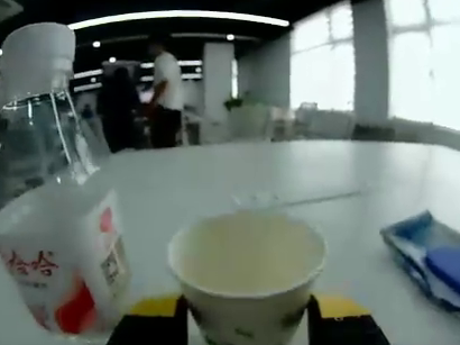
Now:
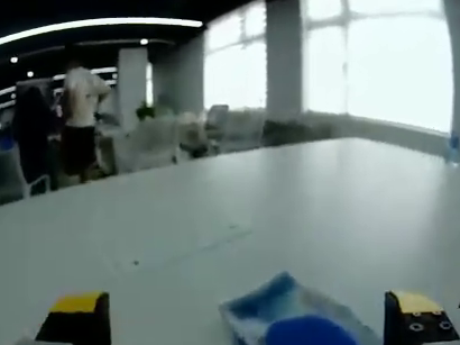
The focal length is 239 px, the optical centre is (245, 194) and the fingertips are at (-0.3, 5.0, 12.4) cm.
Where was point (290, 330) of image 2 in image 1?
[443, 255]
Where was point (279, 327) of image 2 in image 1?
[434, 252]
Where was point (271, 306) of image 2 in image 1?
[421, 235]
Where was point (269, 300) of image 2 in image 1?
[418, 230]
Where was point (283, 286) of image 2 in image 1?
[427, 220]
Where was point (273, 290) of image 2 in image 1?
[421, 222]
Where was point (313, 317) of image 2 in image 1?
[457, 249]
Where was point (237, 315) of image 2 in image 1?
[397, 237]
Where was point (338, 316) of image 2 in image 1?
out of view
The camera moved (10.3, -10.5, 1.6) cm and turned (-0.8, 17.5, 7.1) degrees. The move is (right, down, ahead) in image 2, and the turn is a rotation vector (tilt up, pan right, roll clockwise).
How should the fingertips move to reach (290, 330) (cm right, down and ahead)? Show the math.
Same point in image 1: (443, 255)
Lens distortion: too large to triangulate
Estimated depth ≈ 21.9 cm
Right of the camera ≈ 4.7 cm
Down from the camera ≈ 14.3 cm
From the fingertips = (right, down, depth) − fingertips = (4.7, 14.3, 21.9) − (-0.3, 5.0, 12.4) = (5.0, 9.3, 9.5) cm
Is that point where the fingertips would close? no
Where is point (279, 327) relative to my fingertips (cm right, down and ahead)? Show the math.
Same point in image 1: (434, 252)
Lens distortion: too large to triangulate
Estimated depth ≈ 22.4 cm
Right of the camera ≈ 3.7 cm
Down from the camera ≈ 14.1 cm
From the fingertips = (right, down, depth) − fingertips = (3.7, 14.1, 22.4) − (-0.3, 5.0, 12.4) = (4.0, 9.1, 10.0) cm
Is that point where the fingertips would close? no
